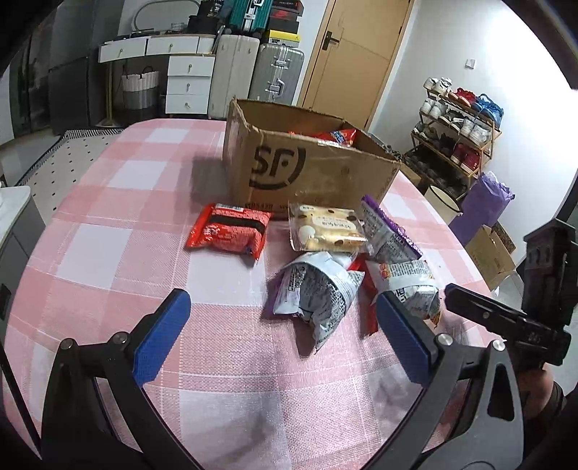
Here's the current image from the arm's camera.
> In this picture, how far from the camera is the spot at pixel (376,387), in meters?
The spot at pixel (376,387) sits about 0.172 meters away.
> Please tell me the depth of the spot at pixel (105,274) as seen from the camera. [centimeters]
Looks like 18.8 centimeters.
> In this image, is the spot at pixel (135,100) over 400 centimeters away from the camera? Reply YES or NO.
NO.
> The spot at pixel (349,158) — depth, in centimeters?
Close to 27.2 centimeters.
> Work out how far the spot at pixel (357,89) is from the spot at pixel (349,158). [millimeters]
approx 3703 millimeters
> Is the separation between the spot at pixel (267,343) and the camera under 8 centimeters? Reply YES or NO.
NO.
